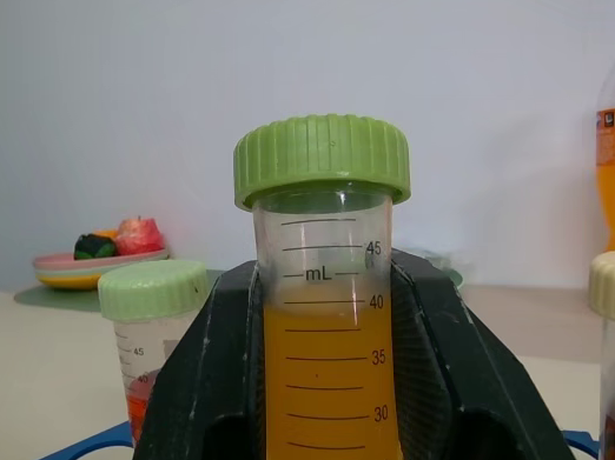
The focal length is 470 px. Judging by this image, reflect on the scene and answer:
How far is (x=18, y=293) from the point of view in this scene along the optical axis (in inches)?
27.82

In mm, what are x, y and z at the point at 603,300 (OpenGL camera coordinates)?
(71, -17, -117)

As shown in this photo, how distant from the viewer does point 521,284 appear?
505 mm

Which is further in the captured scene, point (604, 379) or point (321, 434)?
point (604, 379)

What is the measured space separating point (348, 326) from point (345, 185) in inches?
0.96

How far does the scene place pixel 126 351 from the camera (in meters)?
0.136

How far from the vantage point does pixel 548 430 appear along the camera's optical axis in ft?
0.196

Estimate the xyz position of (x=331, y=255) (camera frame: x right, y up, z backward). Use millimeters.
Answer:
(4, -5, -81)

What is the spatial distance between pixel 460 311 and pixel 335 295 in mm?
20

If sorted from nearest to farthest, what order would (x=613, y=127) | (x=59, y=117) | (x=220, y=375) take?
(x=220, y=375) < (x=613, y=127) < (x=59, y=117)

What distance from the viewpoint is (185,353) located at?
66 millimetres

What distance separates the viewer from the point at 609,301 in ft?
0.377

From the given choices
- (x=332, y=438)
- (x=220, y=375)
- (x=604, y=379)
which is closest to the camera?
(x=220, y=375)

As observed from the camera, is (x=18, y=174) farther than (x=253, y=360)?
Yes

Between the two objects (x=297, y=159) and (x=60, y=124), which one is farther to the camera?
(x=60, y=124)

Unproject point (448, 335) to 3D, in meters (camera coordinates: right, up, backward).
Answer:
(0.020, -0.015, -0.069)

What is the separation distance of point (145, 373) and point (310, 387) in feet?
0.247

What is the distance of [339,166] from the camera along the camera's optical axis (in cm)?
7.7

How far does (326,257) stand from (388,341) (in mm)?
20

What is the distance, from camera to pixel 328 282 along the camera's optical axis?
0.081 m

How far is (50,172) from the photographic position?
0.807 m

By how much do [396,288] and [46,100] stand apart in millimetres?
884

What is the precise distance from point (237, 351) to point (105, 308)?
0.087m
